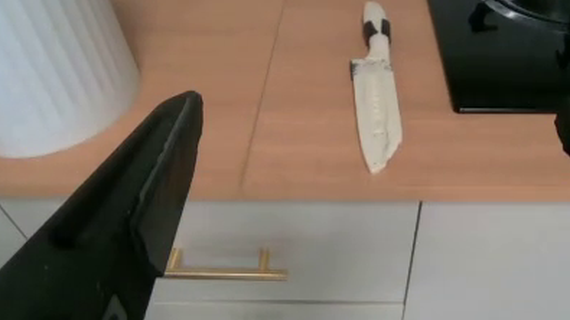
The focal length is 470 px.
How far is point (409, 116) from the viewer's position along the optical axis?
0.442 m

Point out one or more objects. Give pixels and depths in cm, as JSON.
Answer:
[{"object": "knife", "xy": [377, 108], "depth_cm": 43.6}, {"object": "holder", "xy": [13, 20], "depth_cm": 36.8}]

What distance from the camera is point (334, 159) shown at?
41.4 cm

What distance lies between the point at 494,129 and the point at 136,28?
1.430 feet

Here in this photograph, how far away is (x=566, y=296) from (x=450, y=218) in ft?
0.789

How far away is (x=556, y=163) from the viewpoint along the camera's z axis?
38.6 centimetres

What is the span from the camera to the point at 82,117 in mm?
448

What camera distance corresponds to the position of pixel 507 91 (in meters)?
0.452

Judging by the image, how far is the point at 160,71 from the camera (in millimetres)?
526

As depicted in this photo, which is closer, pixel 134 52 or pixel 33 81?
pixel 33 81

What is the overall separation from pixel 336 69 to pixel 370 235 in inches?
7.07

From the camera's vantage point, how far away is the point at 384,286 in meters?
0.547

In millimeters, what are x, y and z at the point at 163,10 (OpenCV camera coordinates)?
(-156, -195, 621)

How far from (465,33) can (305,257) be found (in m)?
0.317

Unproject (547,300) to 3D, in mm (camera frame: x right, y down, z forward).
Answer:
(320, 173, 551)

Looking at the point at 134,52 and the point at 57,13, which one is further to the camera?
the point at 134,52

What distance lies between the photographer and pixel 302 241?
18.94 inches
